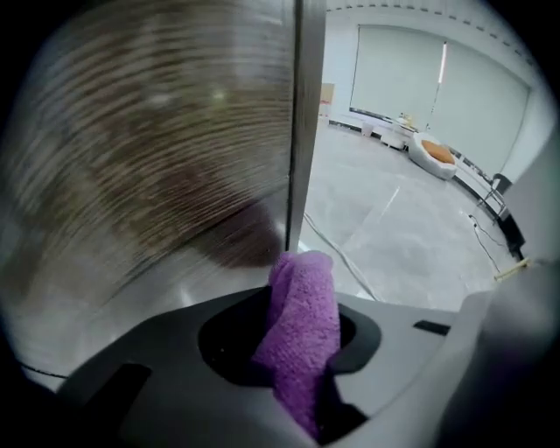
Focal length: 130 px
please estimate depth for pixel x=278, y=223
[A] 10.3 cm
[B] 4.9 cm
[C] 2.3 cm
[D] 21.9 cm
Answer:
[A]
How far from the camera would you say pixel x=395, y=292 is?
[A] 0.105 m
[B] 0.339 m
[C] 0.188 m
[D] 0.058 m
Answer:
[B]
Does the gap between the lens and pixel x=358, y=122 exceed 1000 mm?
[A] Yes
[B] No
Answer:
[A]
